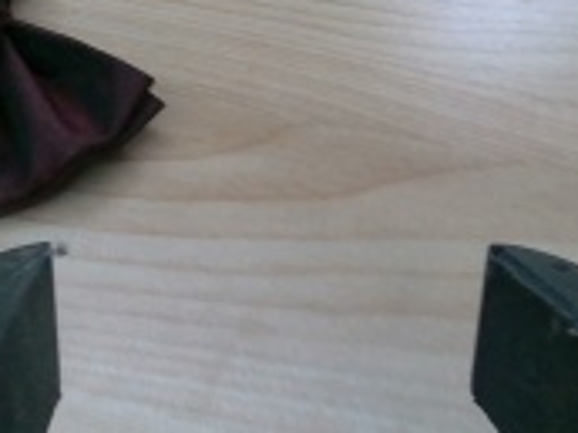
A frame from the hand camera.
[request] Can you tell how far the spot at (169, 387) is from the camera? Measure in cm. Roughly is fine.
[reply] I'd say 16 cm.
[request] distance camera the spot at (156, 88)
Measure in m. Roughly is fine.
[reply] About 0.20 m.
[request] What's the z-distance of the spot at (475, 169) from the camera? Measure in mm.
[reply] About 190 mm from the camera.
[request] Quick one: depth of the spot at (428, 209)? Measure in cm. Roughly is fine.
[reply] Looks like 18 cm.
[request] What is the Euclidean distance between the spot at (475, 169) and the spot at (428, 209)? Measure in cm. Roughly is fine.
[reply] I'd say 2 cm.
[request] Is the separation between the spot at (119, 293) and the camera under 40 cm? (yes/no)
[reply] Yes.
